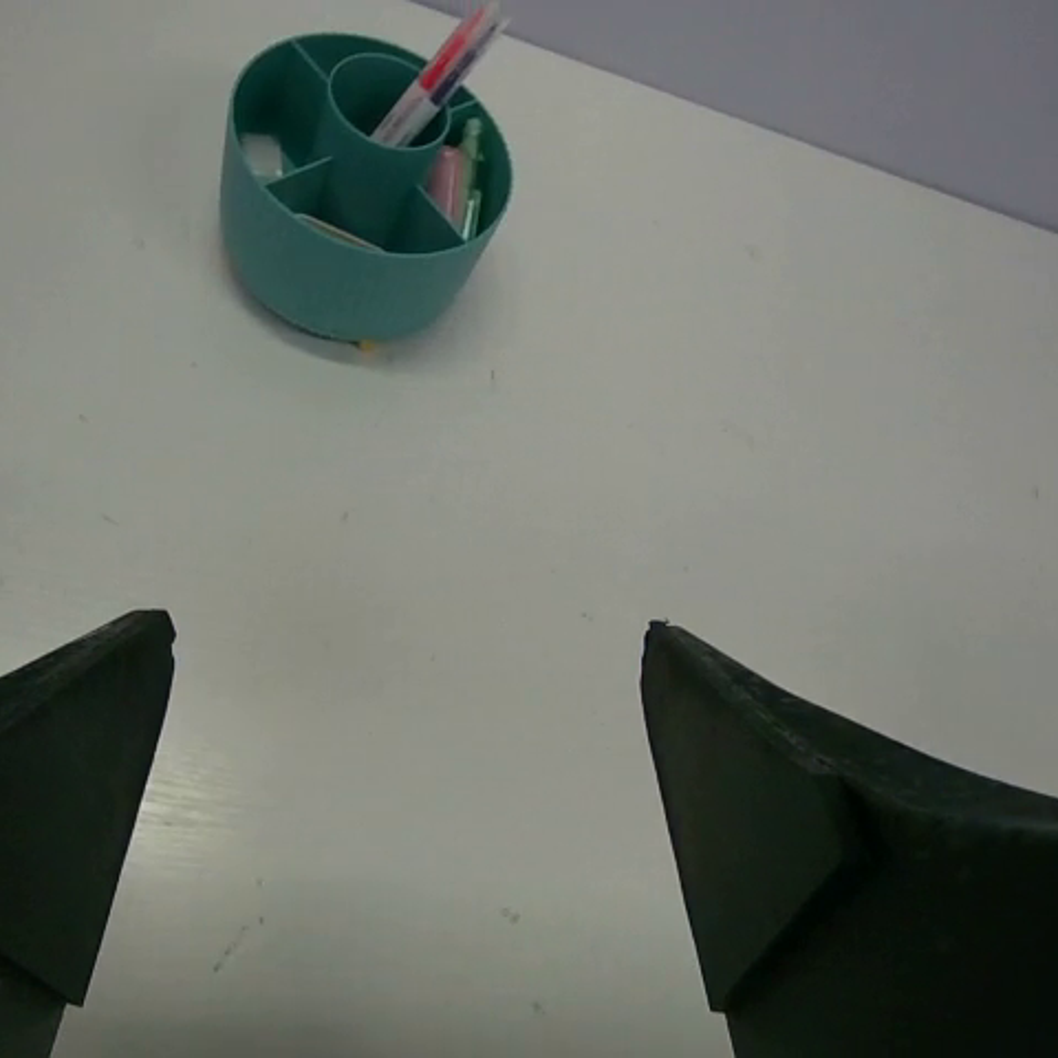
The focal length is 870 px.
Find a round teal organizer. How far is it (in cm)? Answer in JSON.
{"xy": [320, 89], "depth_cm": 43.2}
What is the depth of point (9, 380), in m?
0.43
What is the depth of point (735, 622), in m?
0.51
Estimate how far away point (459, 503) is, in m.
0.48
